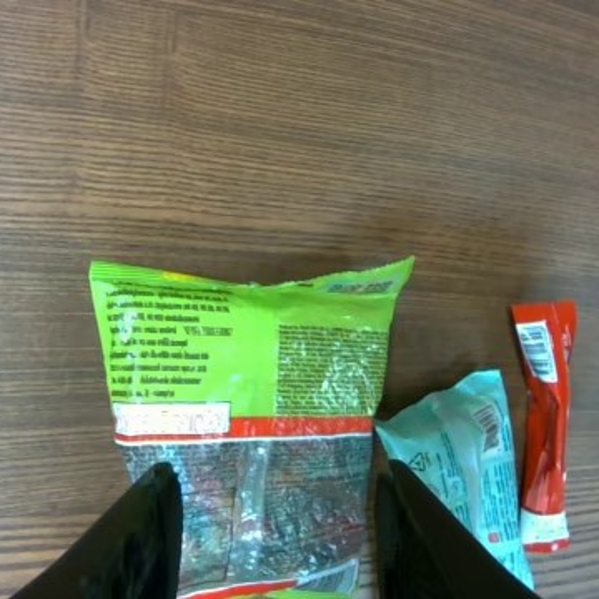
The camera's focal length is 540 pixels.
Straight-line range from the fingertips to the orange-red snack packet at (544, 321): 0.239 m.
Only counting the approach direction, the green snack packet at (245, 363) is forward of the fingertip plane by 0.118 m.
